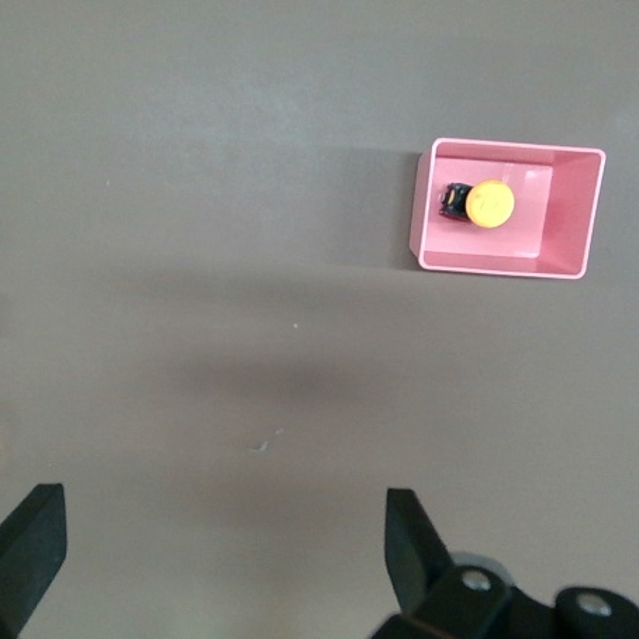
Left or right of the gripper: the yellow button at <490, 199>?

right

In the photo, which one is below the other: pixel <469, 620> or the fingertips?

pixel <469, 620>

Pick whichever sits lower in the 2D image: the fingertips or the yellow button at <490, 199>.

the fingertips

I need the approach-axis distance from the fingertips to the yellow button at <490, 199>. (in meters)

0.289 m

